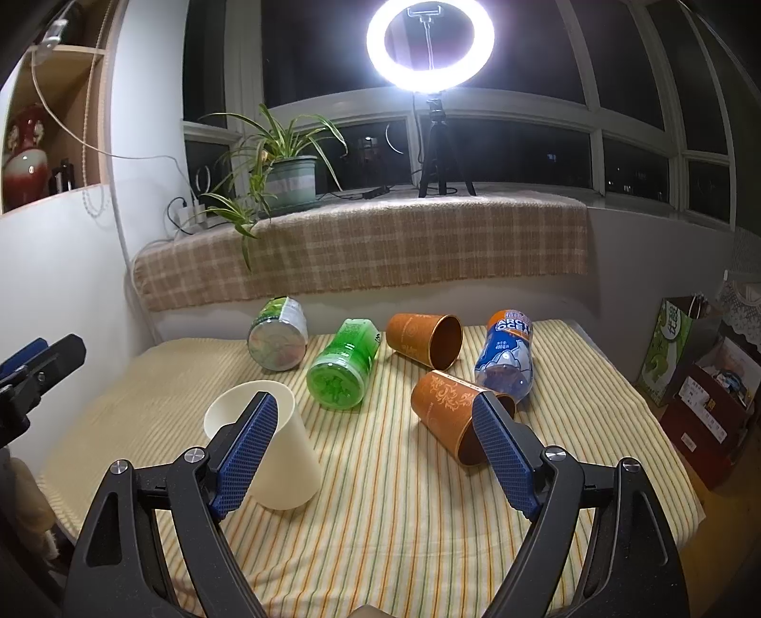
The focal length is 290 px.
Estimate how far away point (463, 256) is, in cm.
45.6
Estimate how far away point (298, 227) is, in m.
0.452
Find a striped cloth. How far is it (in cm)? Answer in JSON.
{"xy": [400, 241], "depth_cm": 45.0}
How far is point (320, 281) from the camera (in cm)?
49.1
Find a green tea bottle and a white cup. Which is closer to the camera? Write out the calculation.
Green tea bottle: at (339, 374), depth ≈ 29.9 cm
White cup: at (289, 473), depth ≈ 18.9 cm
Depths: 18.9 < 29.9
Closer to the camera: white cup
